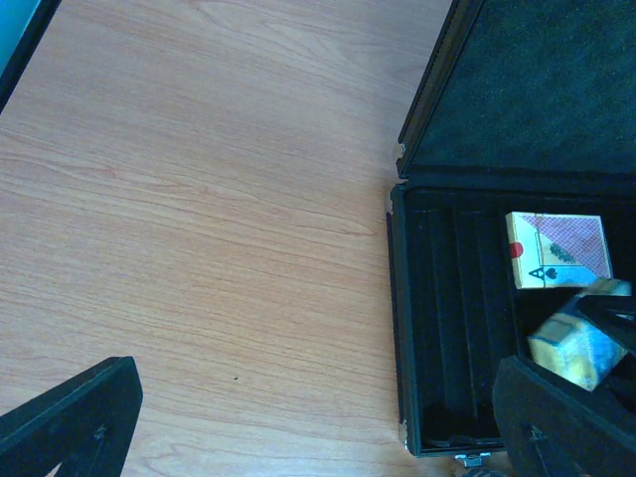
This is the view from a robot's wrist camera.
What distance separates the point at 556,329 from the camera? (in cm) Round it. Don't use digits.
twenty-eight centimetres

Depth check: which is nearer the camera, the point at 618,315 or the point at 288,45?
the point at 618,315

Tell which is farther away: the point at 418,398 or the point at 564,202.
the point at 564,202

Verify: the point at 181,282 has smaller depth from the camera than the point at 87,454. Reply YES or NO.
NO

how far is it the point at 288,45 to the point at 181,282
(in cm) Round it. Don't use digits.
twenty-four centimetres

